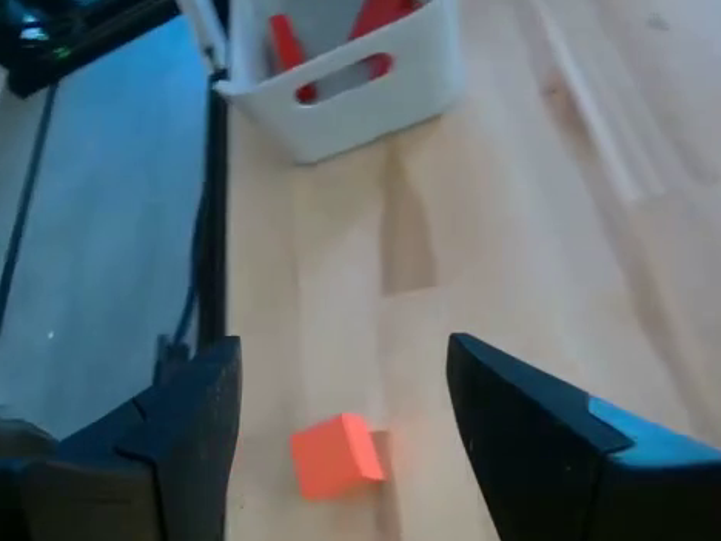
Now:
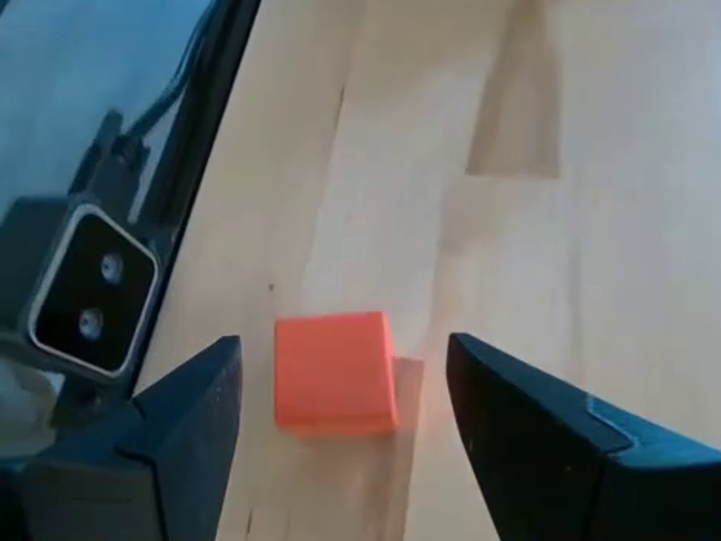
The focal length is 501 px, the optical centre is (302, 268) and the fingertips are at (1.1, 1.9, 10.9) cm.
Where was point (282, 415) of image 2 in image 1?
[304, 489]
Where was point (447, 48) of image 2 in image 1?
[352, 209]
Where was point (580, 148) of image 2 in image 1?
[447, 261]
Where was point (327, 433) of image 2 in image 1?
[336, 493]
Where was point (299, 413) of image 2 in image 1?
[315, 485]
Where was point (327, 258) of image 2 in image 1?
[313, 380]
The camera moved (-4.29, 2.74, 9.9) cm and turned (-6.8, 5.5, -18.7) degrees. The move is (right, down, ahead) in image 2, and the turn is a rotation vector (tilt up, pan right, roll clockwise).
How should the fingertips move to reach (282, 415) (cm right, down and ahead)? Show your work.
Match in image 1: (304, 489)
Lens distortion: small
Without the rotation = (304, 489) rotated by (6.8, -5.5, 18.7) degrees = (198, 406)
Shift in x = 198 - 282 = -84 px
Pixels from centre = 198 - 302 = -104 px
Depth = (focal length * move right - pixels from centre * move ahead) / shift = (501 * (-4.29) - (-104) * 9.9) / (-84) = (-2149.29 - (-1029.6)) / (-84) = -1119.69 / (-84) = 13.3 cm
Right of the camera = (x - centre x) * depth / focal length = (282 - 302) * 13.3 / 501 = -0.5 cm
Down from the camera = (y - centre y) * depth / focal length = (415 - 268) * 13.3 / 501 = 3.9 cm
From the fingertips = (right, down, depth) - fingertips = (-0.5, 3.9, 13.3) - (1.1, 1.9, 10.9) = (-1.6, 2.0, 2.4) cm
Between the fingers? no
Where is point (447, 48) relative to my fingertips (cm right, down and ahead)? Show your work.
Match in image 1: (352, 209)
Lens distortion: small
Without the rotation = (352, 209) rotated by (6.8, -5.5, 18.7) degrees = (331, 161)
Shift in x = 331 - 447 = -116 px
Pixels from centre = 331 - 302 = 29 px
Depth = (focal length * move right - pixels from centre * move ahead) / shift = (501 * (-4.29) - 29 * 9.9) / (-116) = (-2149.29 - 287.1) / (-116) = -2436.39 / (-116) = 21.0 cm
Right of the camera = (x - centre x) * depth / focal length = (447 - 302) * 21.0 / 501 = 6.1 cm
Down from the camera = (y - centre y) * depth / focal length = (48 - 268) * 21.0 / 501 = -9.2 cm
From the fingertips = (right, down, depth) - fingertips = (6.1, -9.2, 21.0) - (1.1, 1.9, 10.9) = (5.0, -11.1, 10.1) cm
Between the fingers? no
